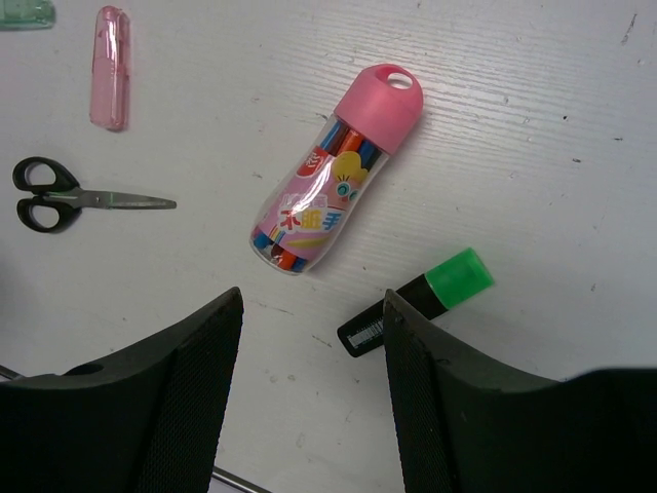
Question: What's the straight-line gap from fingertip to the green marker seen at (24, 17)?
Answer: 346 mm

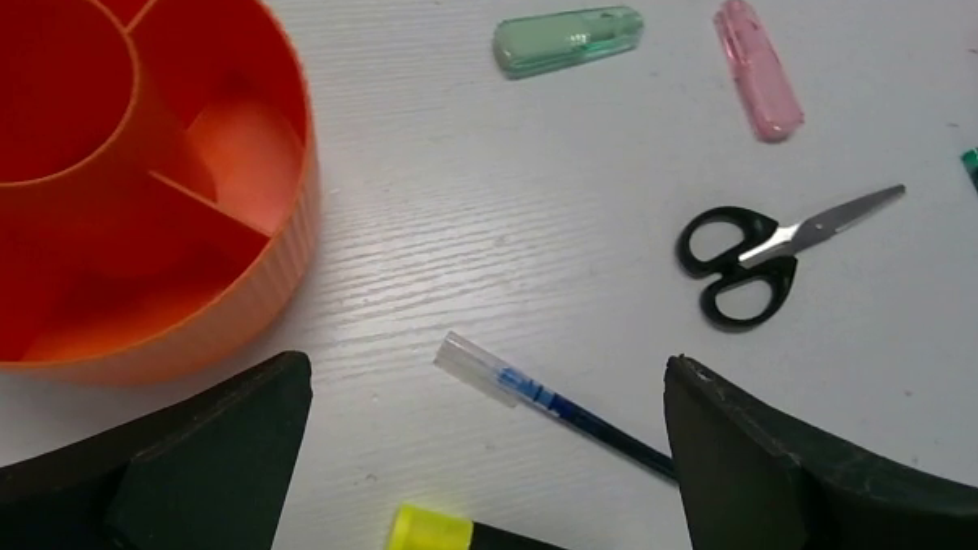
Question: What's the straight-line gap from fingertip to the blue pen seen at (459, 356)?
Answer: 144 mm

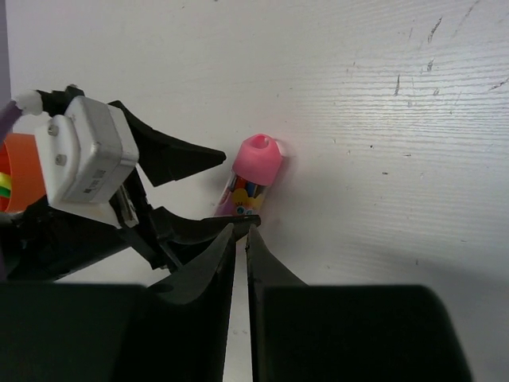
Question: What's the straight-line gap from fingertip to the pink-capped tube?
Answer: 141 mm

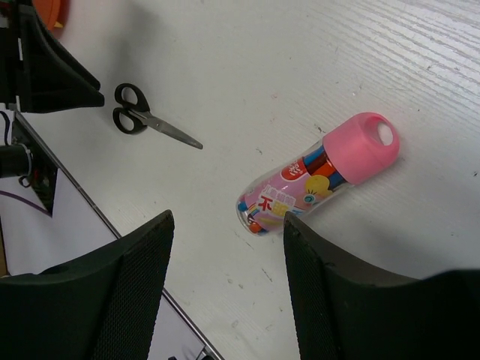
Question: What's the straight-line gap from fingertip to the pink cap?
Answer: 101 mm

